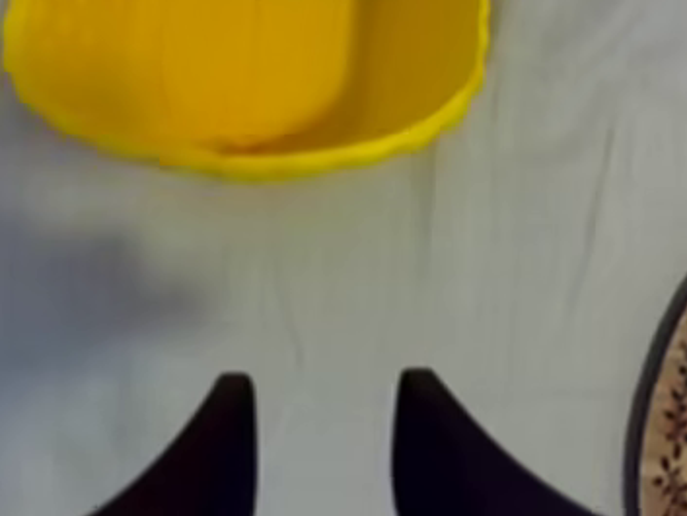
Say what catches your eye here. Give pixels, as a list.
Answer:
- yellow basket [246, 148]

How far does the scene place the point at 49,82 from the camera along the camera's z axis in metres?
0.29

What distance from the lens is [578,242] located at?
405 mm

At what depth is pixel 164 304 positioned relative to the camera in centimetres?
38.2

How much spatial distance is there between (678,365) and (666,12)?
214 millimetres

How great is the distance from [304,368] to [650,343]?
198mm

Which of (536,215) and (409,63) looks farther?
(536,215)

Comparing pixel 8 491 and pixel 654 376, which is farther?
pixel 654 376

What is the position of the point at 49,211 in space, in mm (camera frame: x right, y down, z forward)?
(-155, -25, 378)

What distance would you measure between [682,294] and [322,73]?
0.24m

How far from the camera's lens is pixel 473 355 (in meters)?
0.40

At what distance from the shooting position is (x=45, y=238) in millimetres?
377

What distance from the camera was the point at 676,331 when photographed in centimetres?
39.4

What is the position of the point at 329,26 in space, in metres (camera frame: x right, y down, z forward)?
(-0.007, -0.125, 0.395)

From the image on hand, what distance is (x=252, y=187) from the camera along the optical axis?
1.276 ft

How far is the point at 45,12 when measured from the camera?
0.28 meters

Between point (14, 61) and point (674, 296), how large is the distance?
36.4 cm
